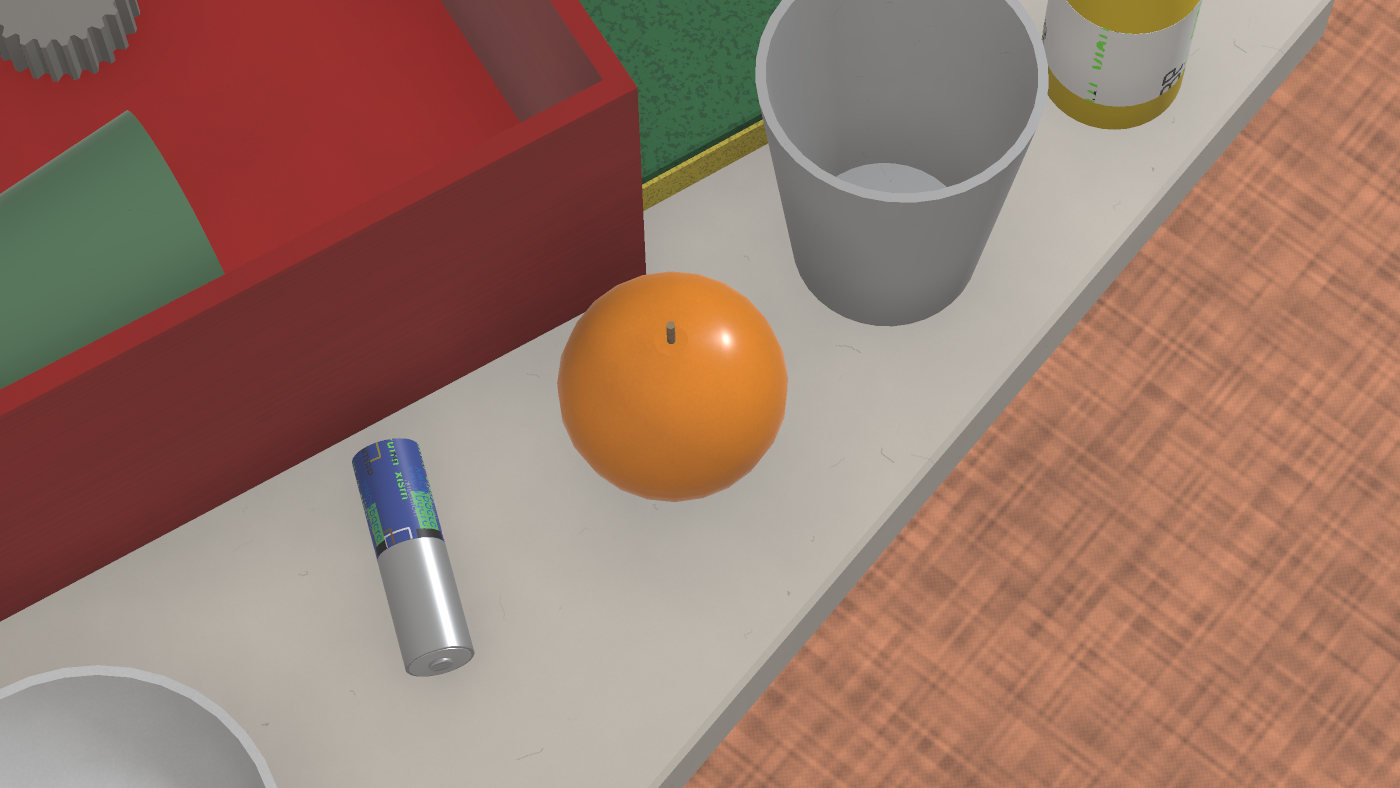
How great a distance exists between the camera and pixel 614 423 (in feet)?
3.152

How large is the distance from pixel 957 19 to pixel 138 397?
0.266 m

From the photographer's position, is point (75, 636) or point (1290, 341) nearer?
point (75, 636)

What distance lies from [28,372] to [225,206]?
4.23 inches

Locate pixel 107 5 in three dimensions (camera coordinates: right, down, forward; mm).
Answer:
(-189, -124, 1054)

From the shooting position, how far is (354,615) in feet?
3.256

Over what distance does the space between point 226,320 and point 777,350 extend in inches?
6.60

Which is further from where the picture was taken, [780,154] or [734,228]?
[734,228]

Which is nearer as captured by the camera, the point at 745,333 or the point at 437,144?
the point at 745,333

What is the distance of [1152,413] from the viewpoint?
1739mm

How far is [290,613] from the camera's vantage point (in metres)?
0.993

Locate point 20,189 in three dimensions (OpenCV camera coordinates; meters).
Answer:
(-0.201, -0.061, 0.978)

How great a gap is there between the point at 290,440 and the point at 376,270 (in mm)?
84

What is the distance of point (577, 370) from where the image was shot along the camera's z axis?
96.9 centimetres

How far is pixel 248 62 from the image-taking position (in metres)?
1.070

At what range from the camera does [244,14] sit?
107.8 centimetres

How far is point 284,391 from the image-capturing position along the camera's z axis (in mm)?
968
